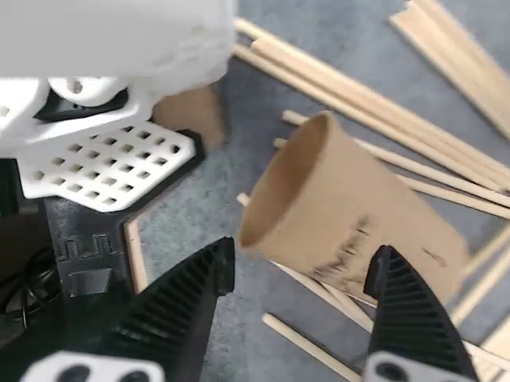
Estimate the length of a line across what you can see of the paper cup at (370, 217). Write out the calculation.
Real size ≈ 5.9 cm
Edge pixels: (315, 278), (403, 182)
Apparent size = √((403 − 315)² + (278 − 182)²) = 130 px
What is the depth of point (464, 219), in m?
0.21
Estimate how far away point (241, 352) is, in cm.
21.1
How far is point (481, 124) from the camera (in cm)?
20.8
